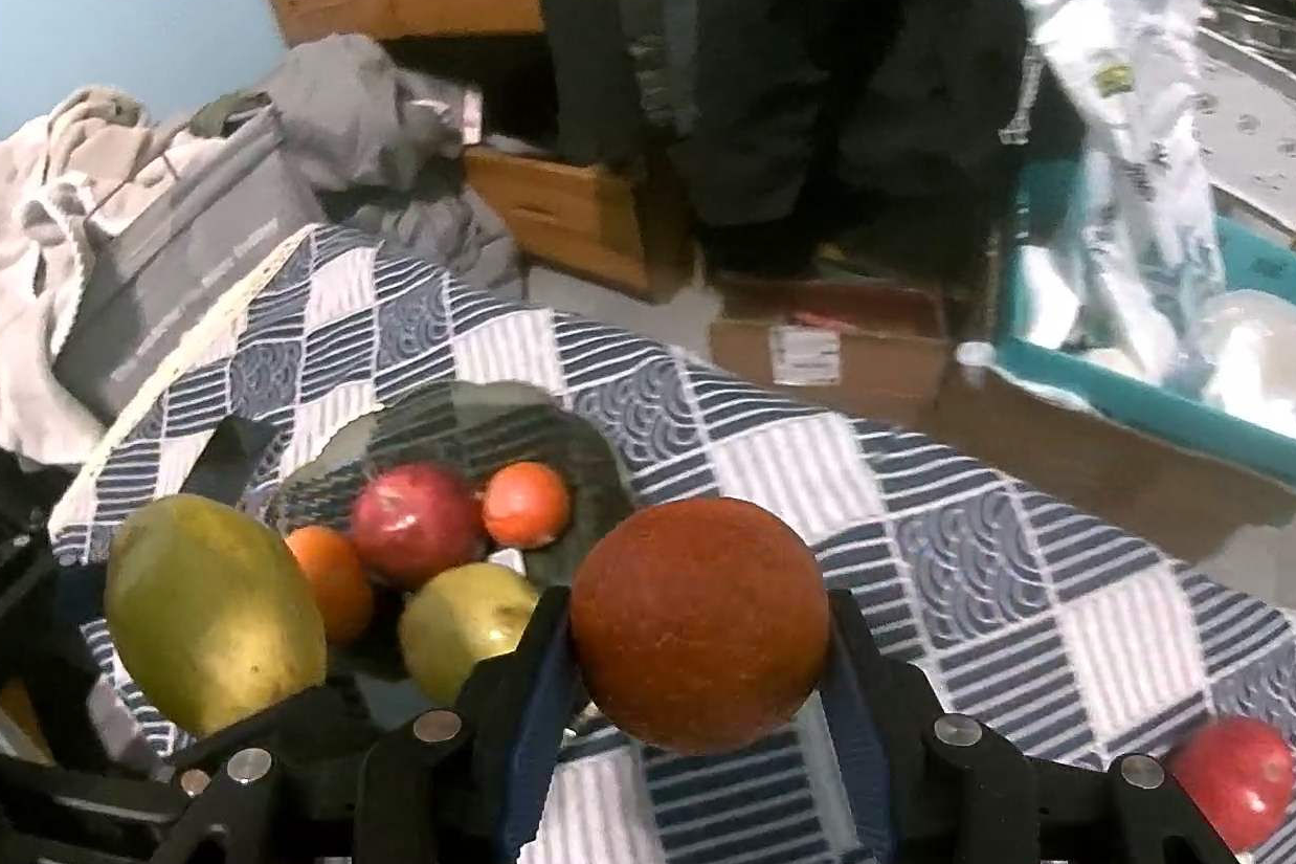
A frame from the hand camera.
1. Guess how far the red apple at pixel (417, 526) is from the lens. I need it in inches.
~11.9 in
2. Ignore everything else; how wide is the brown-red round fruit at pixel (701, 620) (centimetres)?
~4.4 cm
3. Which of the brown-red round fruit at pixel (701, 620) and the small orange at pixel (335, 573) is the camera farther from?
the small orange
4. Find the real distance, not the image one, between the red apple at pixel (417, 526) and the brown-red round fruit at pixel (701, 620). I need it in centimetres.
~24.8 cm
